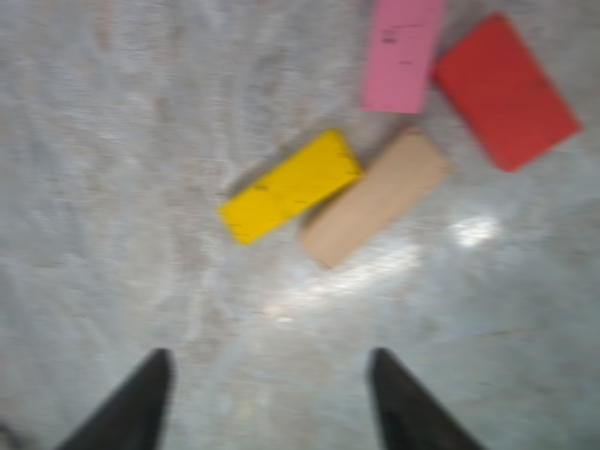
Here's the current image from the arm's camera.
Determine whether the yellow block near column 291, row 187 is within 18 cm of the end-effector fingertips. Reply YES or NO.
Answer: YES
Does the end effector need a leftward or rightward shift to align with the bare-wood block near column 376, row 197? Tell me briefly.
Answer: Right, that's it.
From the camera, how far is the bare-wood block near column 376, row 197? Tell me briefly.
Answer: It's about 15 cm away.
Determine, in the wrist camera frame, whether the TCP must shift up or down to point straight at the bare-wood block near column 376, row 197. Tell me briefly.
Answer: Up, in the camera frame.
